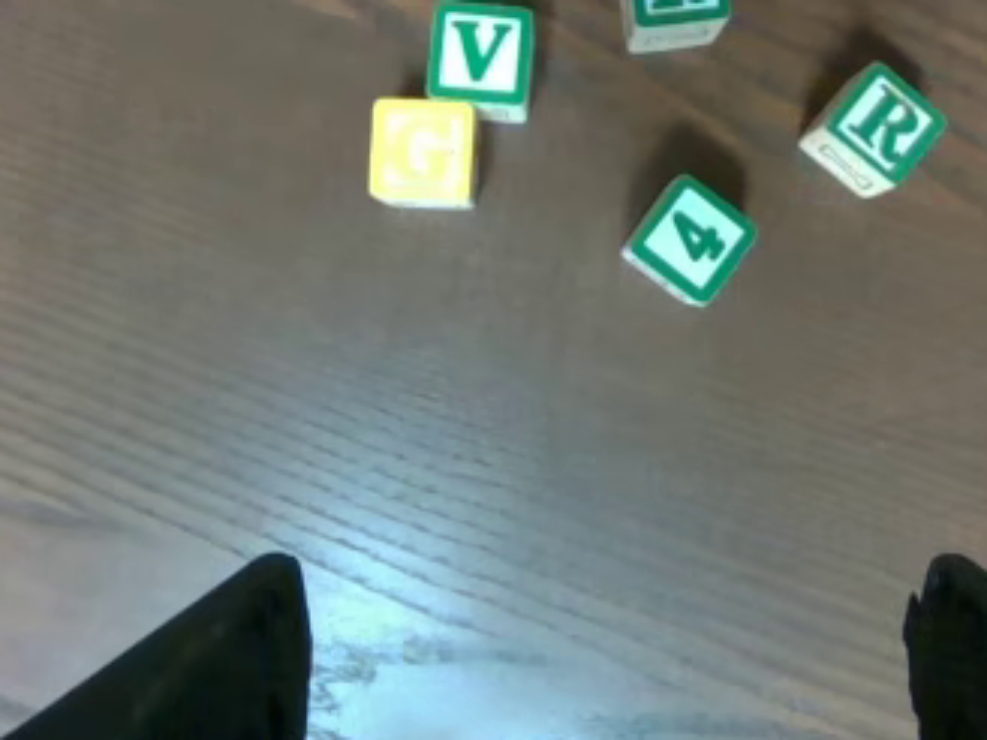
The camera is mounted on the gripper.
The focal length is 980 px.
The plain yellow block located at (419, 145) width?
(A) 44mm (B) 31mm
B
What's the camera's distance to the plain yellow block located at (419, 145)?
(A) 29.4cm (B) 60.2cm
A
